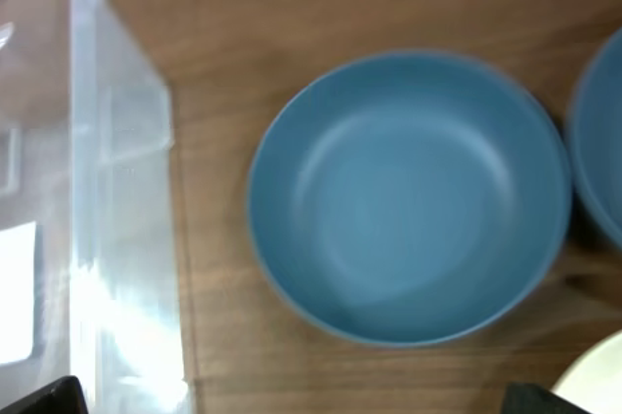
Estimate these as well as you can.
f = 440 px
### If you covered the half of the photo that doesn't show the part of the blue bowl at (410, 174), which half would stay visible, left or right?
1: left 2: right
2

### Suppose the container at (30, 268) gets flicked horizontally so it crosses the whole picture before leaving. Does it go right or left?
1: right 2: left
1

